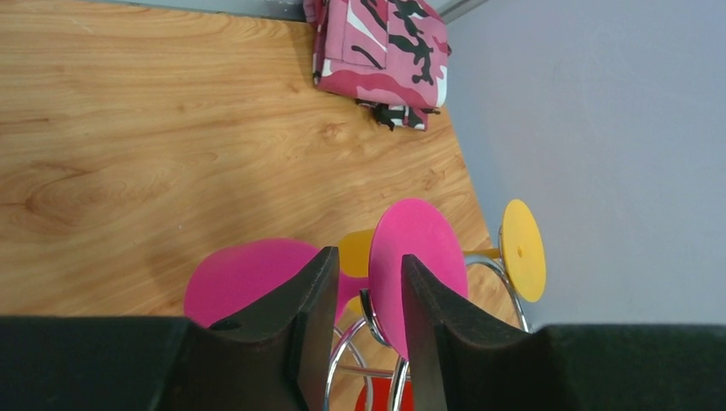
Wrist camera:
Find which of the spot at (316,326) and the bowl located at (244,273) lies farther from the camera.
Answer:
the bowl located at (244,273)
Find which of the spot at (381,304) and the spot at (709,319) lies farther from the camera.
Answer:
the spot at (709,319)
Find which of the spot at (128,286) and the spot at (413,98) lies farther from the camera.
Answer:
the spot at (413,98)
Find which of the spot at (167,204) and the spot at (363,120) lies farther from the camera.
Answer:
the spot at (363,120)
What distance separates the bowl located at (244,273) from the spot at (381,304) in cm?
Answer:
11.0 centimeters
